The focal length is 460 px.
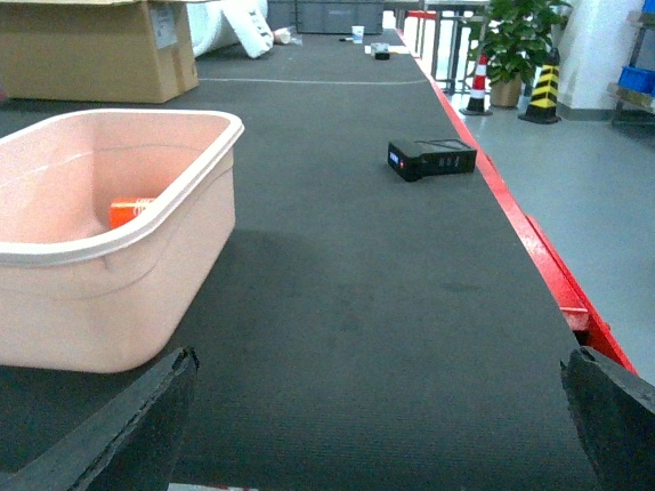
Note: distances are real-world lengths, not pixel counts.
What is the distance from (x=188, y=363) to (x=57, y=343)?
31.2 cm

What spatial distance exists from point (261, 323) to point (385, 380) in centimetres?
13.5

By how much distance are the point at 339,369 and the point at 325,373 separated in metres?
0.01

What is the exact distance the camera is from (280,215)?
0.66 meters

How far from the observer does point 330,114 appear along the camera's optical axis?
3.764 ft

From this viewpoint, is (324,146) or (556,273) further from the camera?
(324,146)

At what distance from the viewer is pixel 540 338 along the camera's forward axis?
0.42 meters

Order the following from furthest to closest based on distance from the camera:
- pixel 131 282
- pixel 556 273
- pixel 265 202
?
pixel 265 202, pixel 556 273, pixel 131 282

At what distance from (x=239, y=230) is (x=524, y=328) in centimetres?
37.1

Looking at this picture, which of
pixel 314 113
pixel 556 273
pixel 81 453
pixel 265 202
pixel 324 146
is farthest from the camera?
pixel 314 113

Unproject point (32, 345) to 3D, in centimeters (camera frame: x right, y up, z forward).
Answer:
(-23.1, -7.8, 35.7)

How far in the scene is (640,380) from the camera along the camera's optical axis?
0.08 m

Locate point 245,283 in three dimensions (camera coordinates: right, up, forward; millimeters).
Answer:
(-90, -43, 505)

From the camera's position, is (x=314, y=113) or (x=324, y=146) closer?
(x=324, y=146)

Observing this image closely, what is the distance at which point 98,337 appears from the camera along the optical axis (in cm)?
34.4

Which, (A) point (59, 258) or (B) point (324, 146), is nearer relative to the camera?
(A) point (59, 258)

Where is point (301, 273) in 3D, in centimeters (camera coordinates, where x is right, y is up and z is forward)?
(-2.9, -3.2, 52.3)

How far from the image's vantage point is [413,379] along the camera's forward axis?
0.38 m

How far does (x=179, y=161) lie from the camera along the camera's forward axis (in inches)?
22.73

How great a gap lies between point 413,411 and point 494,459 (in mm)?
69

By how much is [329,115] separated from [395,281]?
2.388 ft

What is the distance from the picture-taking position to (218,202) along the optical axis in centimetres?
48.6

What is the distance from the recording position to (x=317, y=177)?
0.78 m
